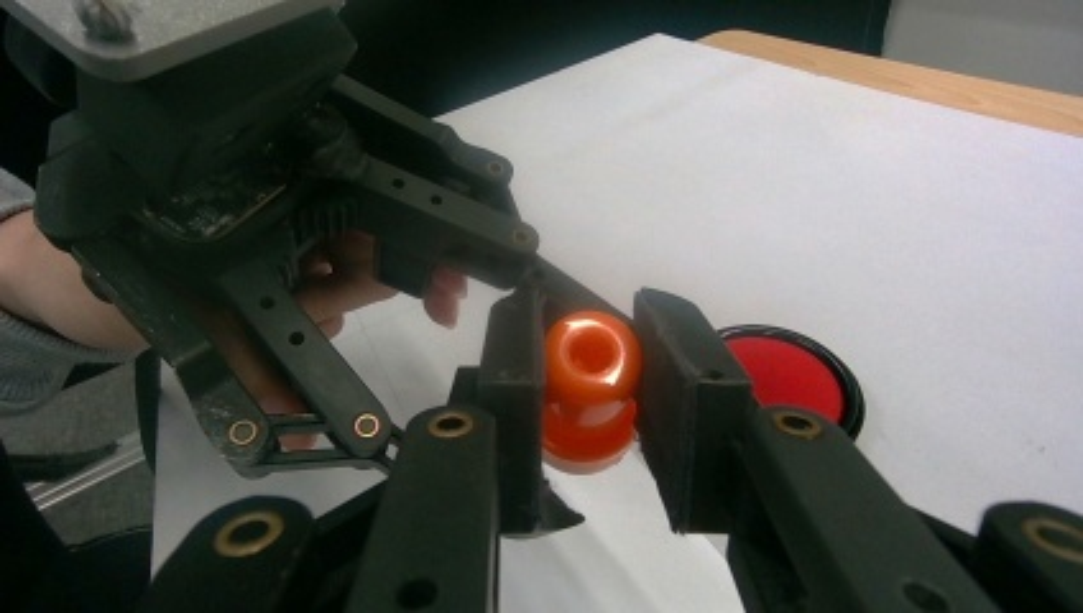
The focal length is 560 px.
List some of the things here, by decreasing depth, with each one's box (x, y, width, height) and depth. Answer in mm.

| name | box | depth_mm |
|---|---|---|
| white paper sheet | [156, 36, 927, 577] | 262 |
| red and black round container | [720, 324, 146, 115] | 212 |

